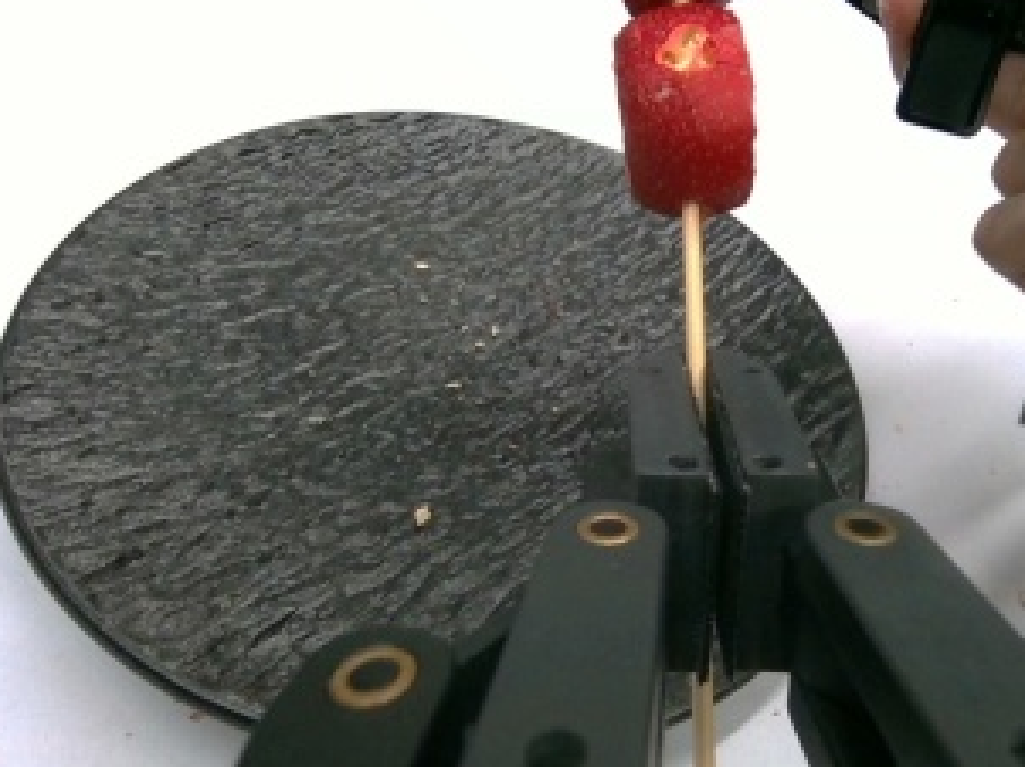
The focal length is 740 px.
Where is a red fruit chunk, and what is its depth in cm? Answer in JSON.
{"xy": [680, 66], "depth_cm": 9.6}
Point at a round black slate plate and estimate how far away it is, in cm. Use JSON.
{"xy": [324, 337], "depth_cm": 19.2}
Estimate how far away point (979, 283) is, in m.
0.310
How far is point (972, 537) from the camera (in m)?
0.213
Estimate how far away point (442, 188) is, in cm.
24.1
